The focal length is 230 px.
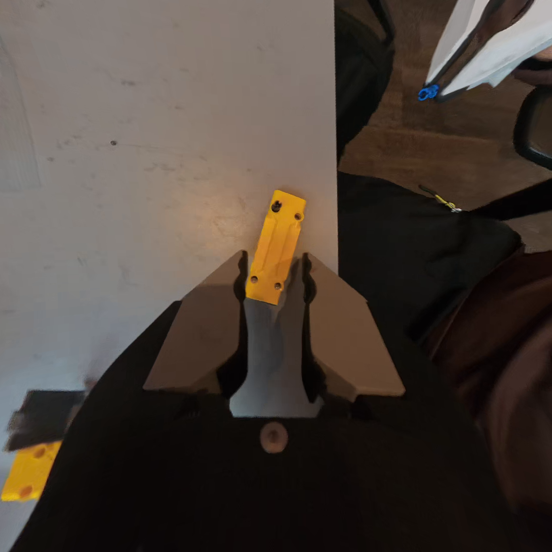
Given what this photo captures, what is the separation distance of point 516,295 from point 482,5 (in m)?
0.24

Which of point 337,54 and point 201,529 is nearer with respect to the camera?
point 201,529

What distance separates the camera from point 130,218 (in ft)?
0.47

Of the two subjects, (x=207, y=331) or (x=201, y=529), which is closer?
(x=201, y=529)

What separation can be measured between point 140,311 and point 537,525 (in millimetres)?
339

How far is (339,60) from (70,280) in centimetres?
58.7

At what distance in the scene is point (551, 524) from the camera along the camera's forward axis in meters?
0.17

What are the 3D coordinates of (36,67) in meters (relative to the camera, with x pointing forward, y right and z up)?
(0.131, -0.136, 0.118)

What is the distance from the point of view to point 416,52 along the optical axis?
0.95 metres

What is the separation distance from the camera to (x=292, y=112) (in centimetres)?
16.1

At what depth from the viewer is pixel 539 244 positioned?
1.05 metres

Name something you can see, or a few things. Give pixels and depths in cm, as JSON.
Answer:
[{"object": "grey bench", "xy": [149, 119], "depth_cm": 14.3}, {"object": "short black peg", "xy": [276, 206], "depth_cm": 14.6}, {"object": "flat yellow block", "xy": [274, 248], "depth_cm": 14.4}, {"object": "small blue pin", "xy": [427, 93], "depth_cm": 13.1}]

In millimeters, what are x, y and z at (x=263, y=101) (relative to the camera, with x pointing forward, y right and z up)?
(157, -8, 118)

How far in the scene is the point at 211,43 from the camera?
5.89 inches

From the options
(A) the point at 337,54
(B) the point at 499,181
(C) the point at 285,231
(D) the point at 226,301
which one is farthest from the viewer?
(B) the point at 499,181

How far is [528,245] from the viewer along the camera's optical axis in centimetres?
103.4

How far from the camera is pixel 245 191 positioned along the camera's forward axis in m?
0.15

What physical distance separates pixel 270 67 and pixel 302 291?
0.506 feet
